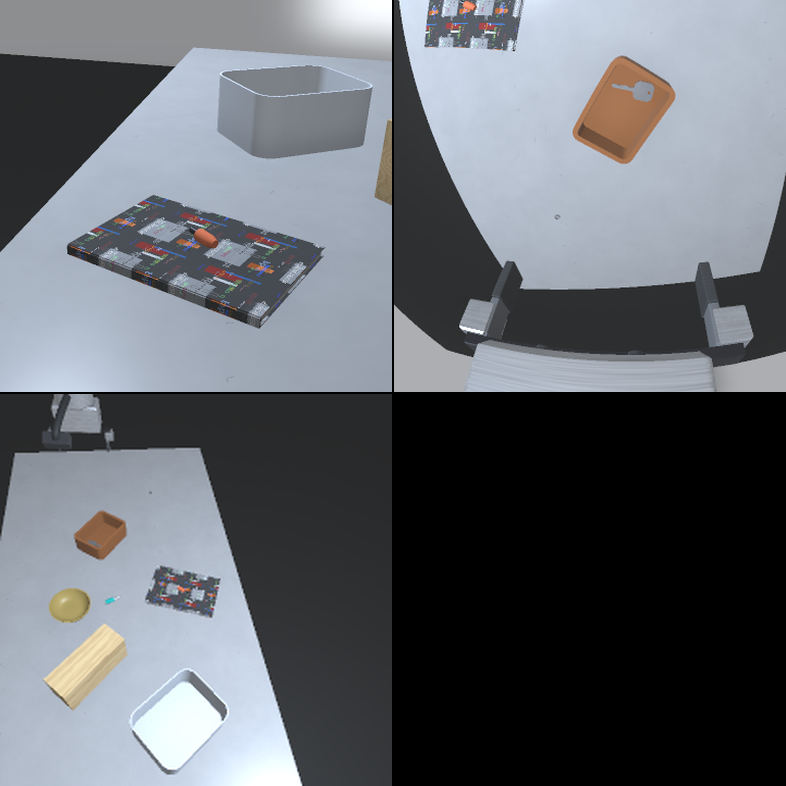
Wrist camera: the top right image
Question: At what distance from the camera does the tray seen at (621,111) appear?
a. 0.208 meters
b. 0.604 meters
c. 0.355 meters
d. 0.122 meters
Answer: c.

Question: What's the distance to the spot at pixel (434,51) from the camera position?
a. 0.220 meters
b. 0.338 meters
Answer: b.

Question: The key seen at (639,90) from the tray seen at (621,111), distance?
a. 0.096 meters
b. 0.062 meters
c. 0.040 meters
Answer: c.

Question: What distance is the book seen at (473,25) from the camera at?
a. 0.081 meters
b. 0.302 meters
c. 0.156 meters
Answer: b.

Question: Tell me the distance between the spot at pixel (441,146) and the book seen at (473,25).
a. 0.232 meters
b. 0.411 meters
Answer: a.

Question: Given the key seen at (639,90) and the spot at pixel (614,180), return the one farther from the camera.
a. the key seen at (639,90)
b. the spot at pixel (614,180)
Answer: b.

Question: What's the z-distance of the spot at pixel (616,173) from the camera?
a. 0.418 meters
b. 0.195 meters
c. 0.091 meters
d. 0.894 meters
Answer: a.

